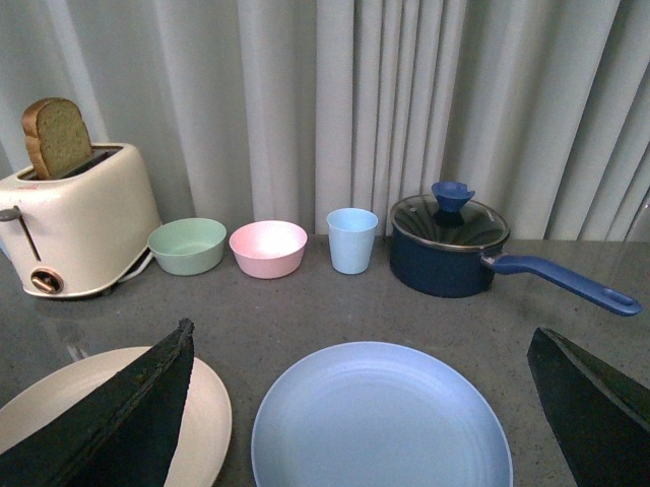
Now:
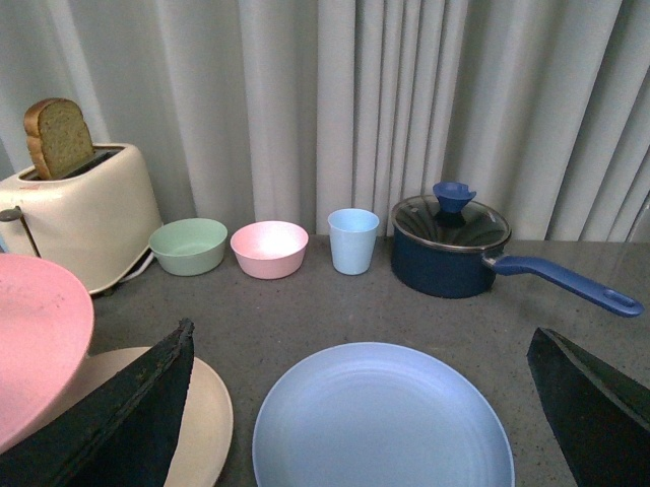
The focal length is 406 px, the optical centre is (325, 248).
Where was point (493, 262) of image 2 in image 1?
[491, 261]
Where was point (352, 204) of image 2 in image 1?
[351, 203]
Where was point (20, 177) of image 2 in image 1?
[19, 176]
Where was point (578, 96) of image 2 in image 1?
[577, 95]
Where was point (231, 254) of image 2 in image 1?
[230, 253]
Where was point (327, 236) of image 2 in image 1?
[326, 236]
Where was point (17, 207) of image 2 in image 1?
[16, 207]
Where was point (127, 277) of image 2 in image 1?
[126, 277]
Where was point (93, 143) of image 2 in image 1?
[92, 143]
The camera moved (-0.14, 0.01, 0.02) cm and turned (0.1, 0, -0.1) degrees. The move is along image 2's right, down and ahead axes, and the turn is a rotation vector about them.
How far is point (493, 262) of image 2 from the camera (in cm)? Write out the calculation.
Match in image 1: (491, 261)
Lens distortion: small
Corrected for the turn = (491, 261) rotated by (-0.1, 0, 0.1) degrees = (491, 262)
Shift in x = 491 − 493 = -2 px, too small to triangulate
Depth by eye ≈ 52.2 cm
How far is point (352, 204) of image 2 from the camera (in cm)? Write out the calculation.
Match in image 1: (351, 203)
Lens distortion: small
Corrected for the turn = (351, 203) rotated by (-0.1, 0, 0.1) degrees = (351, 204)
Shift in x = 351 − 352 = -1 px, too small to triangulate
Depth by eye ≈ 69.3 cm
